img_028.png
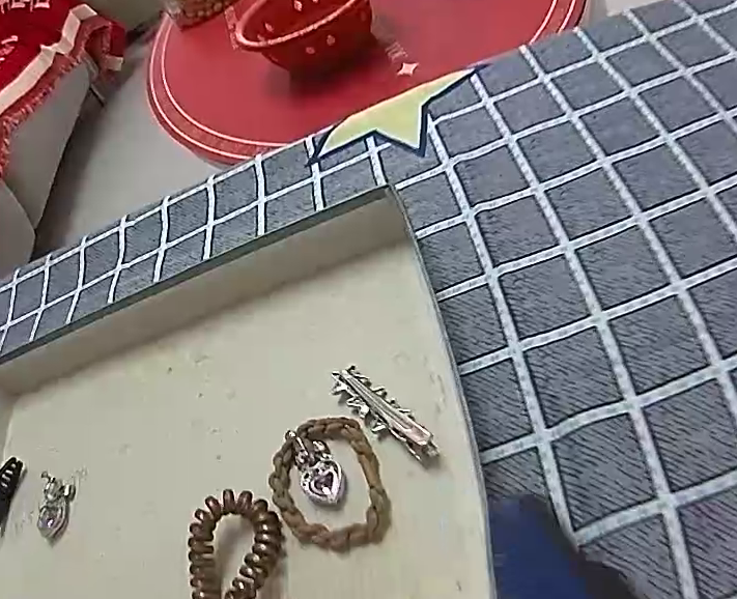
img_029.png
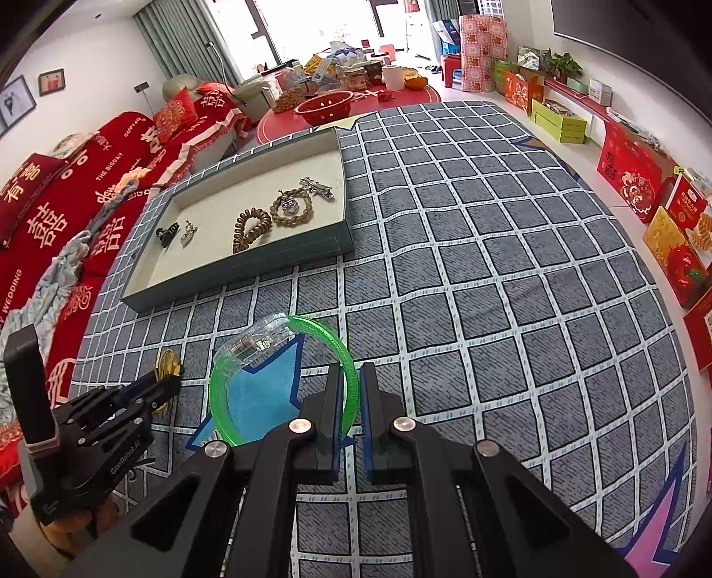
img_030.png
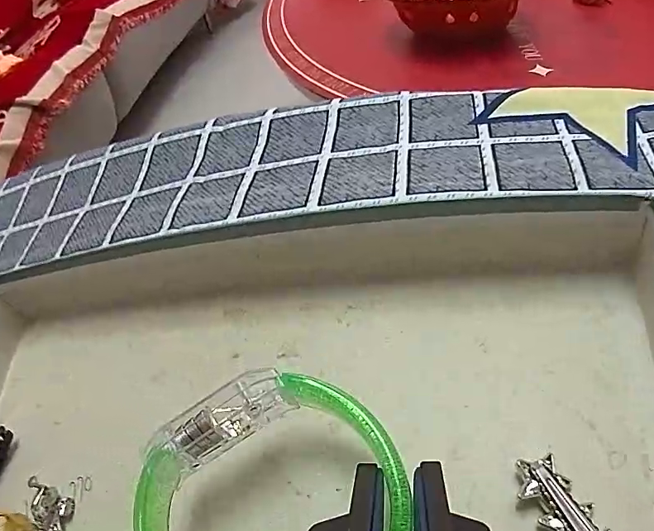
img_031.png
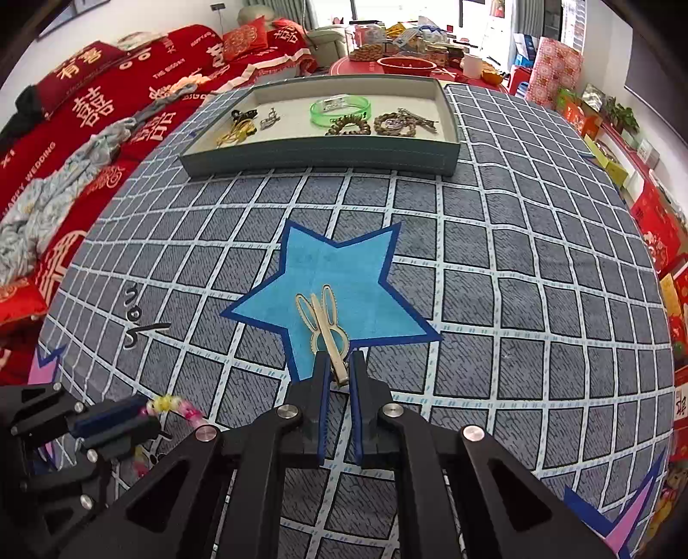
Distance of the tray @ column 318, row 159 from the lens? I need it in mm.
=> 218 mm
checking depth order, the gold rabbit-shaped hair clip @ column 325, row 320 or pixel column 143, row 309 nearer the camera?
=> The gold rabbit-shaped hair clip @ column 325, row 320
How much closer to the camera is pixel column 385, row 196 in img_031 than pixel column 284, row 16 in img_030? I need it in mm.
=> 533 mm
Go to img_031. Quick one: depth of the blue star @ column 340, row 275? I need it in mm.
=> 168 mm
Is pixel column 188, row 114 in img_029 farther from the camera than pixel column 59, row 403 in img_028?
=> Yes
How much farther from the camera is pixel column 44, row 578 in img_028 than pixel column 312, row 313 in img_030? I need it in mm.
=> 91 mm
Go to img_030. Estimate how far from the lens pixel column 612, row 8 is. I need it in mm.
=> 556 mm
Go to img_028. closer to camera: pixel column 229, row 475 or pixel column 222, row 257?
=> Pixel column 229, row 475
